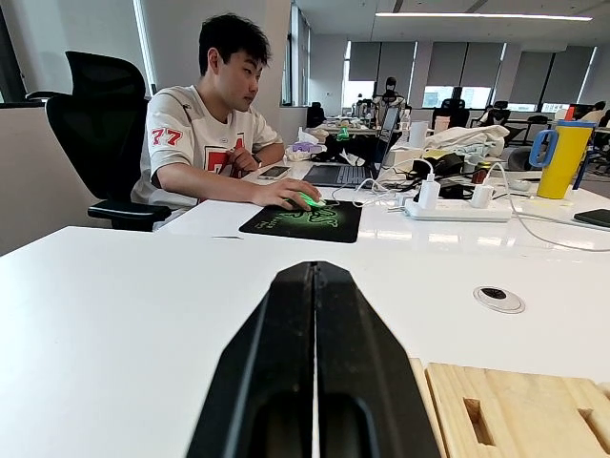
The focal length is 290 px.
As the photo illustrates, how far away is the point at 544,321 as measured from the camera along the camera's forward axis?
343mm

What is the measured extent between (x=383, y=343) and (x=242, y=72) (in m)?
1.077

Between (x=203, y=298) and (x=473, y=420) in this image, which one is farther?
(x=203, y=298)

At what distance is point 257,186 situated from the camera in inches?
29.77

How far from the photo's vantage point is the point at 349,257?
0.489 m

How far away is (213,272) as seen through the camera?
1.423ft

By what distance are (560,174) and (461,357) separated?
0.814 metres

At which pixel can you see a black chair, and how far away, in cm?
[91,123], 101.0 cm

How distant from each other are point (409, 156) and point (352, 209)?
715mm

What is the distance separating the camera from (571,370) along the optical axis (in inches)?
10.79

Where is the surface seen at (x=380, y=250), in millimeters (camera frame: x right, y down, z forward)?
(124, 0, 515)

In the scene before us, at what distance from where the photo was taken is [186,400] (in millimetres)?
241

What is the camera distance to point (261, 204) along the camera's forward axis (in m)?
0.740

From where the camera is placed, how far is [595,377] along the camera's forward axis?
0.266 metres

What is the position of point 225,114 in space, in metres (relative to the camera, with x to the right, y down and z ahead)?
(-0.310, -0.492, 1.042)

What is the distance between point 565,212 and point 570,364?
24.69 inches

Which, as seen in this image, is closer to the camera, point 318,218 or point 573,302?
point 573,302
